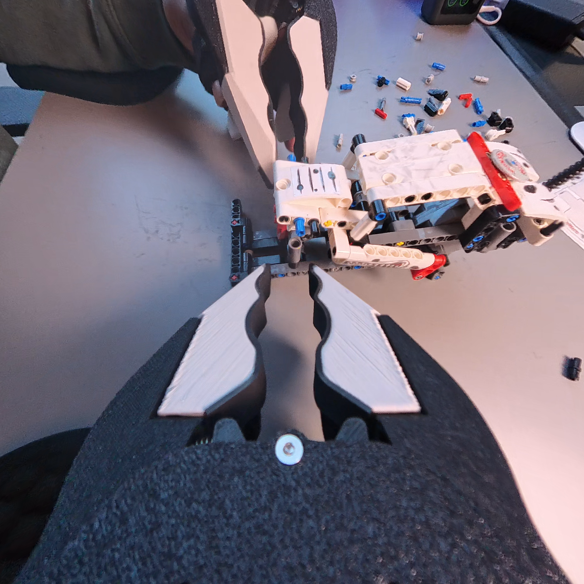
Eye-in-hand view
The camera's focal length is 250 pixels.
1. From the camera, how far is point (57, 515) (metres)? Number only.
0.046
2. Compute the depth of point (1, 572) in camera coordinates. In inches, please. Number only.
4.1
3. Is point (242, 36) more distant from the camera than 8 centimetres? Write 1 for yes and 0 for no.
1
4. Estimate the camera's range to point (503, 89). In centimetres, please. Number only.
30.7
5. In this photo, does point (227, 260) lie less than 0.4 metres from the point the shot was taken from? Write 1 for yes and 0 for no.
1
